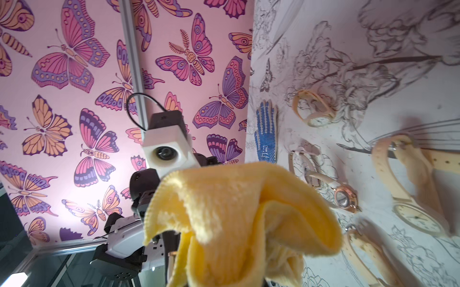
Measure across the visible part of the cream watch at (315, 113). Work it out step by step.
True size ~ 7.3 cm
Edge pixels: (296, 94), (327, 124)
Apparent size = sqrt((327 - 296)**2 + (124 - 94)**2) = 43 px
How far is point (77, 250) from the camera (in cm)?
75.5
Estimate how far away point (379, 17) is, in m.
0.171
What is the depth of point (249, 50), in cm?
61.0
